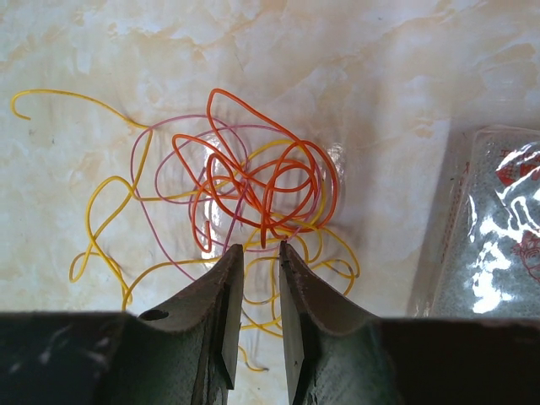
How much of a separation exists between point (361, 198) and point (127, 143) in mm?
148

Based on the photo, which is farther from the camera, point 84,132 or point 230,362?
point 84,132

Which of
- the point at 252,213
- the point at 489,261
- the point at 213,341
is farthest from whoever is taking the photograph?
the point at 252,213

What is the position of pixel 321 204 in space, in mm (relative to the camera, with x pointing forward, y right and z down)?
(172, 27, 0)

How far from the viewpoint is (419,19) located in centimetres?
14.5

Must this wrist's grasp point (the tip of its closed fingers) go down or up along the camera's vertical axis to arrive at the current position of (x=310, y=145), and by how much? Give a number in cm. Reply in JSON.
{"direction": "up", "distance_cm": 5.1}

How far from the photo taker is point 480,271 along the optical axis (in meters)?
0.126

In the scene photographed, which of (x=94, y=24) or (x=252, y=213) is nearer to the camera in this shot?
(x=252, y=213)

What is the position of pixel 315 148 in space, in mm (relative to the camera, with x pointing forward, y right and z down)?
(169, 23, -29)

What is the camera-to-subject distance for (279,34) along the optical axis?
0.549 ft

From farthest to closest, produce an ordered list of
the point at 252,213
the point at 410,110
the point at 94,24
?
1. the point at 94,24
2. the point at 252,213
3. the point at 410,110

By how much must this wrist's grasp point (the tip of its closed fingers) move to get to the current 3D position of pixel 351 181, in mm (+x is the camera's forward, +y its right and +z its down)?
(16, 44, -32)

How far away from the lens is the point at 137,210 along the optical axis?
0.706ft

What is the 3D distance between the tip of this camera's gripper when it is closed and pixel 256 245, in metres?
0.040

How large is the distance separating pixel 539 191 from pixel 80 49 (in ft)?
0.848

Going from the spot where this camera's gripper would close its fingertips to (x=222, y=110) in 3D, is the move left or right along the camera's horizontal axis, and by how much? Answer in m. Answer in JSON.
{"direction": "left", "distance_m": 0.023}

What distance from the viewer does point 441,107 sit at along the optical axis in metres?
0.147

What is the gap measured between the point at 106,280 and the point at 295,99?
181 millimetres

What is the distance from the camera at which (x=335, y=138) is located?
0.165 m

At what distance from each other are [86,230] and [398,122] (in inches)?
8.46

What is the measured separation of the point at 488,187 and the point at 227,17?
150 millimetres

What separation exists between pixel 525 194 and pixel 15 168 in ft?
1.044

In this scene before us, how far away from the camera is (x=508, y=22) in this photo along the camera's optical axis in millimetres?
134

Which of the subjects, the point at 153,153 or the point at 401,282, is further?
the point at 153,153

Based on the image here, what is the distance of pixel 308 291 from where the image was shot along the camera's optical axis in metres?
0.091

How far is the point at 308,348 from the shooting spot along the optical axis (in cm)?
6.2

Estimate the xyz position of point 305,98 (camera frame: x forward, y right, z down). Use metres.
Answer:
(0.167, 0.018, -0.054)
